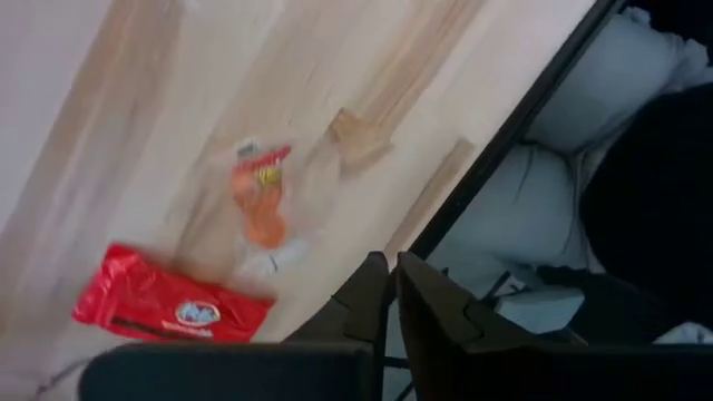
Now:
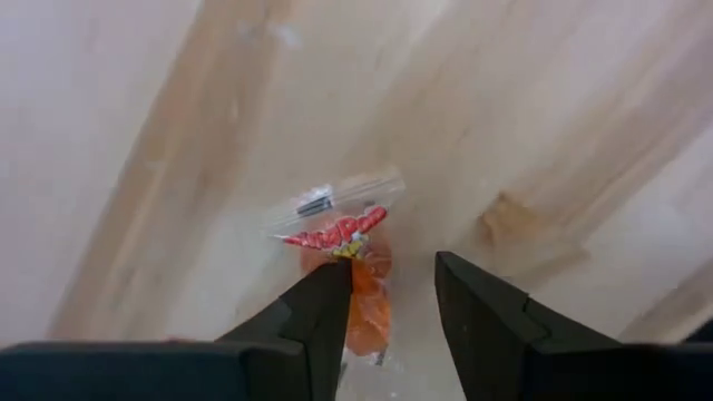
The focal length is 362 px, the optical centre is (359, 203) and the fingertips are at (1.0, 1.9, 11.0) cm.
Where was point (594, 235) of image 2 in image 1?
[396, 131]
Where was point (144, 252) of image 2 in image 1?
[86, 172]
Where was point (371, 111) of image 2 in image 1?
[253, 60]
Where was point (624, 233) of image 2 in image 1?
[412, 129]
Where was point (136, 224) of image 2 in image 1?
[79, 150]
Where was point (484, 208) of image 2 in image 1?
[331, 119]
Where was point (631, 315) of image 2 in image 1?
[422, 183]
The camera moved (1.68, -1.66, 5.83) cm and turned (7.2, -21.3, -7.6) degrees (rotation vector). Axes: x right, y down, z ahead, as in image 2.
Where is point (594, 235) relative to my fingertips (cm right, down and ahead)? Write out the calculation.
In image 1: (396, 131)
Lens distortion: small
Without the rotation = (396, 131) rotated by (-7.2, 21.3, 7.6) degrees = (550, 188)
Shift in y = 188 - 235 = -47 px
Pixels from centre = 188 - 203 = -15 px
Depth = (focal length * move down - pixels from centre * move ahead) / shift = (362 * (-1.66) - (-15) * 5.83) / (-47) = (-600.92 - (-87.45)) / (-47) = -513.47 / (-47) = 10.9 cm
Right of the camera = (x - centre x) * depth / focal length = (594 - 359) * 10.9 / 362 = 7.1 cm
Down from the camera = (y - centre y) * depth / focal length = (235 - 203) * 10.9 / 362 = 1.0 cm
Offset = (right, down, depth) - fingertips = (7.1, 1.0, 10.9) - (1.0, 1.9, 11.0) = (6.1, -0.9, -0.1) cm
If I closed now, would that point be between the fingertips? no
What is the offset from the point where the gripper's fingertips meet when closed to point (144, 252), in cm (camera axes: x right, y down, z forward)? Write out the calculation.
In image 1: (86, 172)
Lens distortion: small
Without the rotation = (86, 172) rotated by (-7.2, 21.3, 7.6) degrees = (260, 198)
Shift in x = 260 - 144 = 116 px
Pixels from centre = 260 - 359 = -99 px
Depth = (focal length * move right - pixels from centre * move ahead) / shift = (362 * 1.68 - (-99) * 5.83) / 116 = (608.16 - (-577.17)) / 116 = 1185.33 / 116 = 10.2 cm
Right of the camera = (x - centre x) * depth / focal length = (144 - 359) * 10.2 / 362 = -6.1 cm
Down from the camera = (y - centre y) * depth / focal length = (252 - 203) * 10.2 / 362 = 1.4 cm
Offset = (right, down, depth) - fingertips = (-6.1, 1.4, 10.2) - (1.0, 1.9, 11.0) = (-7.1, -0.5, -0.8) cm
If I closed now, would that point be between the fingertips? no
